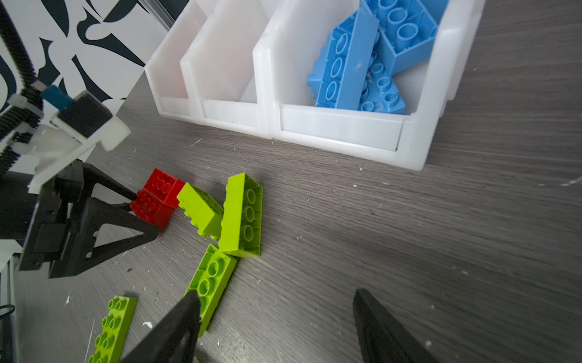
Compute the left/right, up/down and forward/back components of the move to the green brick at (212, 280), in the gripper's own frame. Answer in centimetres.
Move the gripper 5.7 centimetres to the left, 6.7 centimetres down and 6.5 centimetres forward.
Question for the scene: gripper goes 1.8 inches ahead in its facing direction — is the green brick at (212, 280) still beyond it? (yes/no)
yes
